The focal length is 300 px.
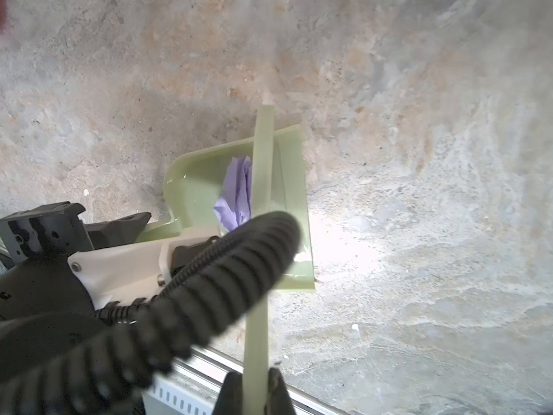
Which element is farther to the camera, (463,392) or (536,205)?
(463,392)

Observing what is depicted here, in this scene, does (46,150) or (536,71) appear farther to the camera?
(46,150)

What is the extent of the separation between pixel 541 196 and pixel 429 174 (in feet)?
0.21

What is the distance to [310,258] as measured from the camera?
10.08 inches

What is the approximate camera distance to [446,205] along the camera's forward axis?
21.9 cm

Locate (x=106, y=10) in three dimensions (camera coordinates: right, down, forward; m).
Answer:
(-0.140, -0.151, 0.235)

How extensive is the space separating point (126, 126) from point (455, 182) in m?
0.27

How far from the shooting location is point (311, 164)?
0.23 metres

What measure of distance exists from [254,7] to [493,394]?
0.34 m

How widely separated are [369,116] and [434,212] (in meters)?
0.08

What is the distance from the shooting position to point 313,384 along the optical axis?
0.31 m

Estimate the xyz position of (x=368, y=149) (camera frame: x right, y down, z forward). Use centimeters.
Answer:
(6.4, -3.7, 22.1)

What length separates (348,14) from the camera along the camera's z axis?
0.20 metres

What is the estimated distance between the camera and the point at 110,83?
0.841 feet

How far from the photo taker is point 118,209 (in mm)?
302

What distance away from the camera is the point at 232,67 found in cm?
22.5

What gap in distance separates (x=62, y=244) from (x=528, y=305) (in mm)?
318

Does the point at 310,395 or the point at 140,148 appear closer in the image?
the point at 140,148

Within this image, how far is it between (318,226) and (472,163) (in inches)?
4.32

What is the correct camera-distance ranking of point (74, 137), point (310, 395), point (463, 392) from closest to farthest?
point (463, 392) < point (74, 137) < point (310, 395)

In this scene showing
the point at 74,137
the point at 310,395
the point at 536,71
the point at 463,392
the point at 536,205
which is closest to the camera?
the point at 536,71

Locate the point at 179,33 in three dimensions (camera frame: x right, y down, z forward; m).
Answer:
(-0.076, -0.125, 0.227)

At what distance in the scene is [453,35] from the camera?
0.619 ft
